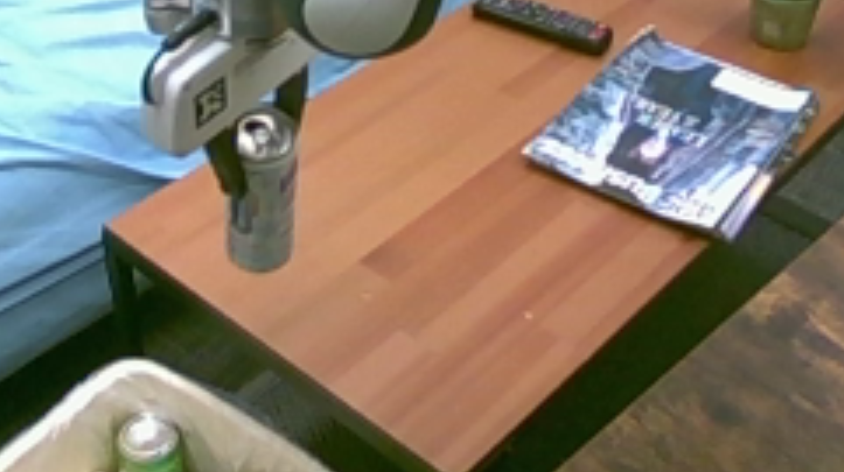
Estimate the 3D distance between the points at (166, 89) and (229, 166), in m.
0.131
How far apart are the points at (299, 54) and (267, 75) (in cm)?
3.5
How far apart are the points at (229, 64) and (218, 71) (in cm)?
1.3
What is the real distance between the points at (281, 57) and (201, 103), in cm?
8.3
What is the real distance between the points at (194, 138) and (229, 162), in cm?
8.0
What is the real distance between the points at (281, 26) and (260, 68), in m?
0.058
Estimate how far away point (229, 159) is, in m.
1.039
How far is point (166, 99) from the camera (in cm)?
93.9
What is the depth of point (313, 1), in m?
0.816
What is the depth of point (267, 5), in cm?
93.3
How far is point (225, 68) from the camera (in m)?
0.966
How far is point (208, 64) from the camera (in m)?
0.943
